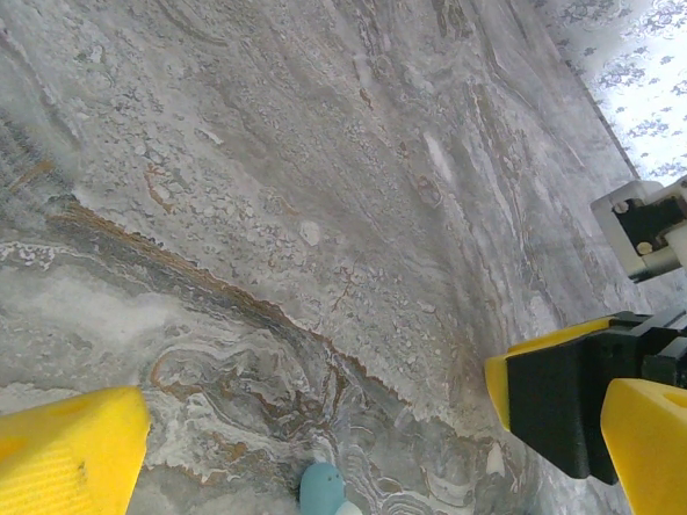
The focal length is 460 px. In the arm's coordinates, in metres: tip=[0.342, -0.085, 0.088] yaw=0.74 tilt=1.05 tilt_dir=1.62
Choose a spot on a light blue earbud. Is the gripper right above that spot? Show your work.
Light blue earbud: pixel (323, 490)
Where the gripper would land: (194, 395)
Error right in the picture ≈ 0.045 m
Error up in the picture ≈ -0.032 m
Picture right, in the arm's axes = (cos(yaw), sin(yaw)) = (cos(0.74), sin(0.74)) = (0.738, 0.674)
Picture up, in the arm's axes = (-sin(yaw), cos(yaw)) = (-0.674, 0.738)
Move = error right * picture right + error up * picture up = 0.045 * (0.738, 0.674) + (-0.032) * (-0.674, 0.738) = (0.055, 0.007) m
Target = tip + move = (0.342, -0.085) + (0.055, 0.007) = (0.397, -0.078) m
Distance to move = sqrt(0.055^2 + 0.007^2) = 0.055 m
Lined up (within 0.02 m)? 0.055 >= 0.02, so no
